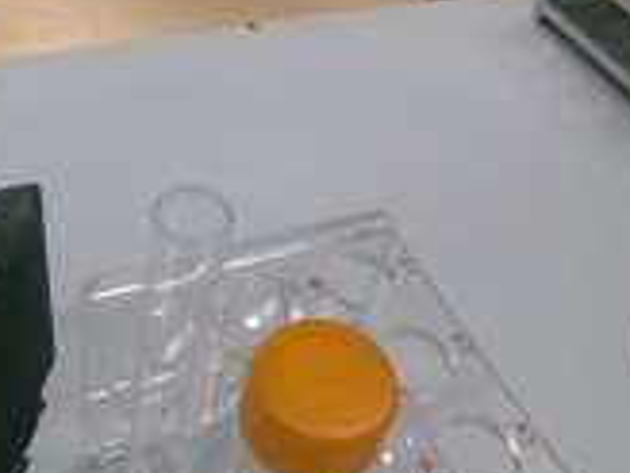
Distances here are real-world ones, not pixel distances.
point-to-point distance pixel (63,90)–pixel (339,401):
0.258 m
Euclidean distance pixel (97,24) to pixel (470,259):
0.220 m
pixel (144,128) range from camera:
0.323 m
pixel (63,90) camera distance:
0.330 m
pixel (339,401) depth value:
0.109 m
